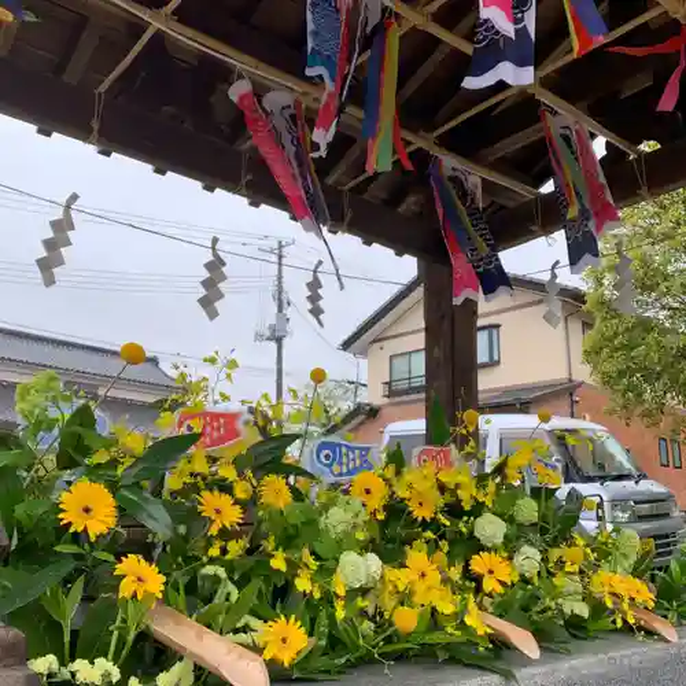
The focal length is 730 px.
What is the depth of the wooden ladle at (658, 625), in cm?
161.4
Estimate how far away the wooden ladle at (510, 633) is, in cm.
136.5
